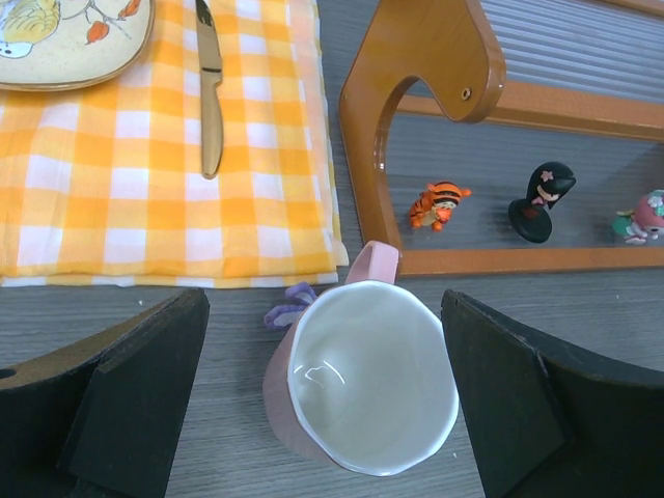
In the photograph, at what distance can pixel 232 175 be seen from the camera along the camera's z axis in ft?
1.05

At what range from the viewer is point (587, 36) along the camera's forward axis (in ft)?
1.98

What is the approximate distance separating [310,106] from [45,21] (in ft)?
0.72

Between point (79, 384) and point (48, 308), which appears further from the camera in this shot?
point (48, 308)

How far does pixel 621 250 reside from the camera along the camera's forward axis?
0.39m

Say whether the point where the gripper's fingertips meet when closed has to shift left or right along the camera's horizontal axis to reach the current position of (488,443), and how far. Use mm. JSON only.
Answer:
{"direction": "right", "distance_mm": 45}

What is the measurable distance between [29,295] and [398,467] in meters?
0.23

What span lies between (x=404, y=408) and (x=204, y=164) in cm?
22.8

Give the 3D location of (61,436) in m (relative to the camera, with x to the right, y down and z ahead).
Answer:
(-0.046, 0.031, 0.068)

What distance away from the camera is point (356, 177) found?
0.35m

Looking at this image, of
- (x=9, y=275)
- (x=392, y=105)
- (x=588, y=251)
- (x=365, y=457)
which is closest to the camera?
(x=365, y=457)

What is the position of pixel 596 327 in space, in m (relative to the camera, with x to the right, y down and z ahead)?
(0.245, 0.071, 0.375)

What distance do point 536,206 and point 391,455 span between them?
10.92 inches

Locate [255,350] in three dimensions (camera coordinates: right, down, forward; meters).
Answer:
(-0.052, 0.066, 0.273)

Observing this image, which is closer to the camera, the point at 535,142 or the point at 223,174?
the point at 223,174

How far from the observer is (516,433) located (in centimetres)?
9.2

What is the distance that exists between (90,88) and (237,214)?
14.9 cm

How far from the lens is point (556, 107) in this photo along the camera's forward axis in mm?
223

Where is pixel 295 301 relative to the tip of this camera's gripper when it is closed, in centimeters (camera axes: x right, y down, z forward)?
(-2.3, 1.6, 13.3)

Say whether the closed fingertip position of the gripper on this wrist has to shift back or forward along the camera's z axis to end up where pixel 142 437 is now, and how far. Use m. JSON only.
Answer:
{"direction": "back", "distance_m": 0.052}

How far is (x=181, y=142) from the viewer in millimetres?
317

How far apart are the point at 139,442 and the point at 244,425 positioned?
16.8 centimetres

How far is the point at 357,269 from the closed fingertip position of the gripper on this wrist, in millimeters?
88

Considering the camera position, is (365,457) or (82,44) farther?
(82,44)

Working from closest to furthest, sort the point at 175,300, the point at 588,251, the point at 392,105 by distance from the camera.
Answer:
the point at 175,300, the point at 392,105, the point at 588,251

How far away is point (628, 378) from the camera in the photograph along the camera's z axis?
0.07 meters

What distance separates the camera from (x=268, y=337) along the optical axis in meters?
0.28
